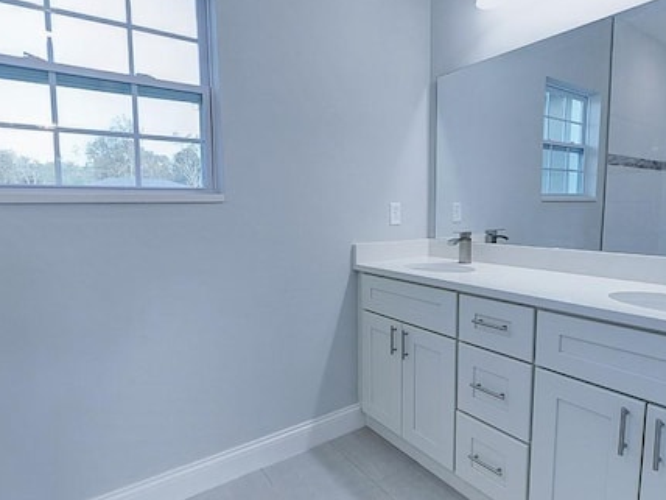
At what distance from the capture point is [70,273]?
1.33m

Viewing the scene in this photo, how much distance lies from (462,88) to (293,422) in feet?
6.09

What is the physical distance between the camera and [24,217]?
125 centimetres

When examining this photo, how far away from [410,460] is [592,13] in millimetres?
1996

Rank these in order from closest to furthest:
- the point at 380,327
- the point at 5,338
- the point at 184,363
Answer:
the point at 5,338 < the point at 184,363 < the point at 380,327

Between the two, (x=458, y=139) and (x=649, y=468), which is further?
(x=458, y=139)

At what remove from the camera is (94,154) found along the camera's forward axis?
1413 millimetres

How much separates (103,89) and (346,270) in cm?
124

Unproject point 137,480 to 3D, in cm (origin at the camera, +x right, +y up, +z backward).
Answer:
(-74, -87, -151)

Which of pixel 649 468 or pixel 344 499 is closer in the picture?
pixel 649 468

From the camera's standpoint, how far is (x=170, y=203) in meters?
1.48

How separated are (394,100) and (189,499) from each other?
2.03m

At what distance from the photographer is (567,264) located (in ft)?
5.40

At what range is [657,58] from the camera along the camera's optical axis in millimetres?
1362

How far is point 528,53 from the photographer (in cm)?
173

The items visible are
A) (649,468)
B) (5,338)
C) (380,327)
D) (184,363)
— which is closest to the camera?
(649,468)

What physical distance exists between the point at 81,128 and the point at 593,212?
194 centimetres

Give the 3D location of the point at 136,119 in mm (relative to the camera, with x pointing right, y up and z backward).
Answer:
(-733, 488, -1476)

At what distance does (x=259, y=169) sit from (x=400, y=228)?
0.85 meters

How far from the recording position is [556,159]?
168 cm

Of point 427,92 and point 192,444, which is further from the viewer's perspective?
point 427,92

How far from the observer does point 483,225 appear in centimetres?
200

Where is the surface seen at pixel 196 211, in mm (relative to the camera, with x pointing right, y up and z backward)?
(-527, 152, -1540)
